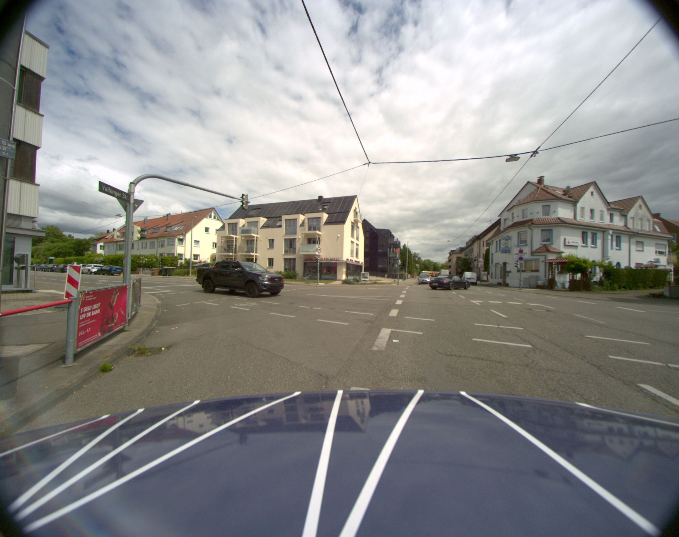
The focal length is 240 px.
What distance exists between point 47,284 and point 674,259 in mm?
77834

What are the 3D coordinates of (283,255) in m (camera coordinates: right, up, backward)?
(-8.24, 2.22, -33.97)

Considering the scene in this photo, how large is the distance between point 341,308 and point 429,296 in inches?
284

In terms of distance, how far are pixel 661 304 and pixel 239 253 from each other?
4014cm

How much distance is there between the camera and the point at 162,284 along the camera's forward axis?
1919 cm

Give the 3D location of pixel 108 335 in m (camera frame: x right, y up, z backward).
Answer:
(-4.45, -1.23, -4.56)

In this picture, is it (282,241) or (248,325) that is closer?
(248,325)

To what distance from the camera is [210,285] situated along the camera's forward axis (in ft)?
41.8

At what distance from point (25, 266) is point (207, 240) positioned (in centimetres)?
4291

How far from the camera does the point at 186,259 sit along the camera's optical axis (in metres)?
45.1

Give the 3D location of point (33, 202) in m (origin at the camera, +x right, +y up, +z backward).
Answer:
(-12.85, 2.89, -9.96)

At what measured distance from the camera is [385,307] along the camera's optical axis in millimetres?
9945

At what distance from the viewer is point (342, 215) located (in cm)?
3249

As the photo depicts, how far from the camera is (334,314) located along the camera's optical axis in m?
8.43

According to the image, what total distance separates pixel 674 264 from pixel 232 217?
71538 millimetres

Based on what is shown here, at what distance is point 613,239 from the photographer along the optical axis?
1162 inches

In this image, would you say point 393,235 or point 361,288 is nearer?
point 361,288

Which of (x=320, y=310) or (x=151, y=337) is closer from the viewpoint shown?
(x=151, y=337)

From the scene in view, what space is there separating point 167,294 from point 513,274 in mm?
35192

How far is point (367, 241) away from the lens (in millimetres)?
48013

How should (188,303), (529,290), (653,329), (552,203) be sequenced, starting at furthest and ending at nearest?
(552,203) → (529,290) → (188,303) → (653,329)

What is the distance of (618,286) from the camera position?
24.0 metres

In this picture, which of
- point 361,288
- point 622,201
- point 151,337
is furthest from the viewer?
point 622,201
